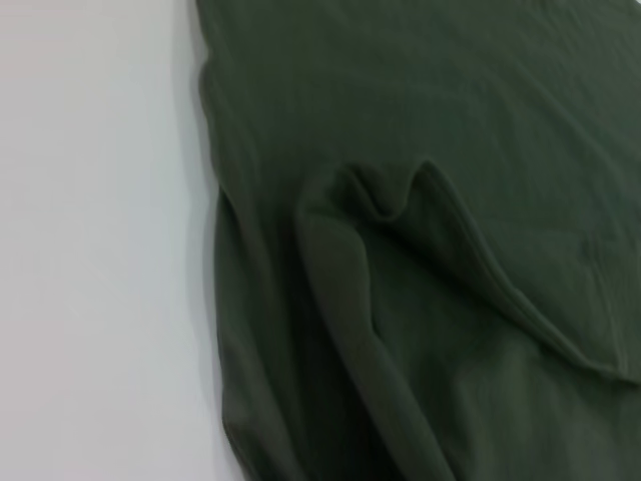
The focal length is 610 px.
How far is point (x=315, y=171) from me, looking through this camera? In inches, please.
approximately 9.9 inches
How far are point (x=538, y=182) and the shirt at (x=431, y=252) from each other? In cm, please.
approximately 11.0 centimeters
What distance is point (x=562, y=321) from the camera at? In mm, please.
approximately 288 millimeters
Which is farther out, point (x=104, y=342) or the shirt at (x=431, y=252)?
the shirt at (x=431, y=252)
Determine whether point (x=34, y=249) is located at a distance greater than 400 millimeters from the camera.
no
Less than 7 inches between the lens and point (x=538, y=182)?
no
